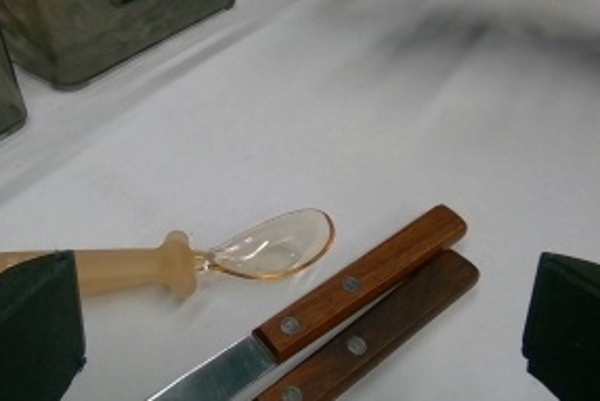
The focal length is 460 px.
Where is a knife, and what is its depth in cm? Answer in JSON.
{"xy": [309, 387], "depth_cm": 13.1}
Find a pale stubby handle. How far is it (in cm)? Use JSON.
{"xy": [112, 269], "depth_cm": 14.7}
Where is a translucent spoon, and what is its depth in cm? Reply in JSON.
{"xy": [273, 250], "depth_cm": 17.4}
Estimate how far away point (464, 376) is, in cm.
15.0
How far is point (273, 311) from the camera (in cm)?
15.8
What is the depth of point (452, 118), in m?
0.251
